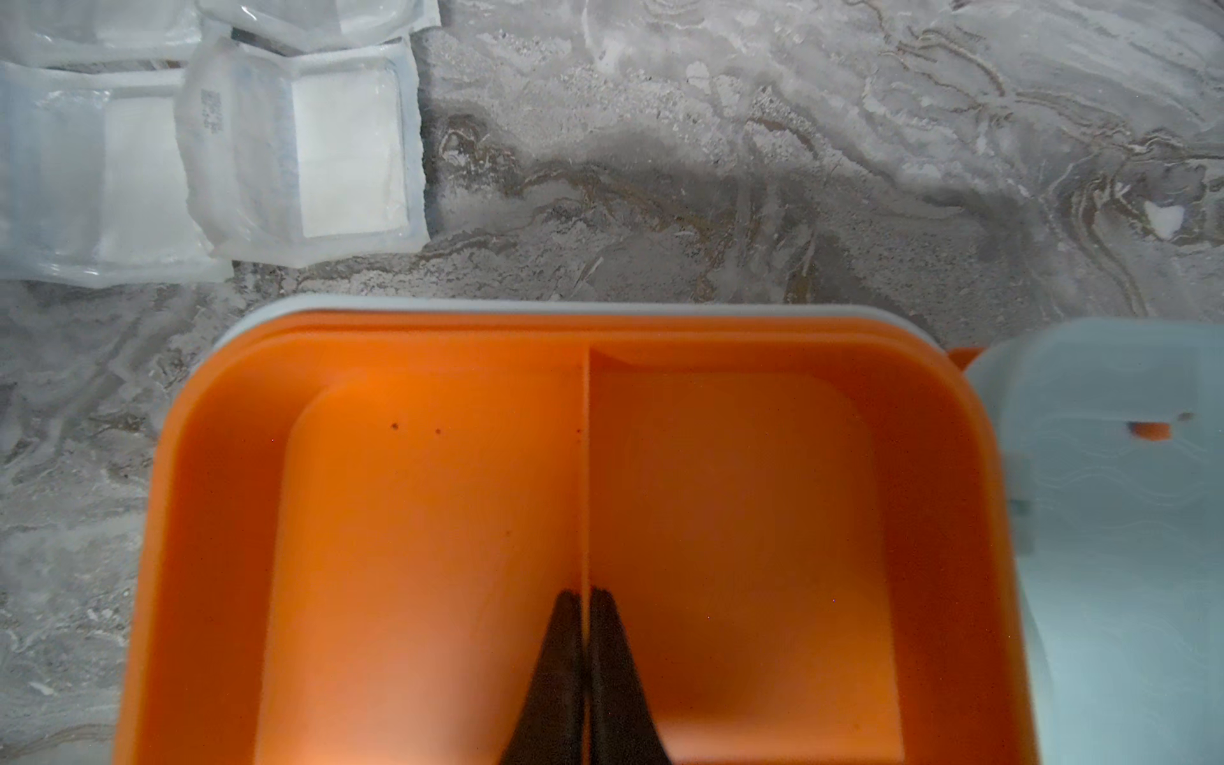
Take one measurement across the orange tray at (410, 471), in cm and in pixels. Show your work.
Actual size ≈ 17.5 cm
Edges: (145, 538), (1007, 538)
Size in the image = 1007 − 145 = 862 px
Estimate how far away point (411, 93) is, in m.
0.21
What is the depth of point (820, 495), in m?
0.12
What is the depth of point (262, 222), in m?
0.21
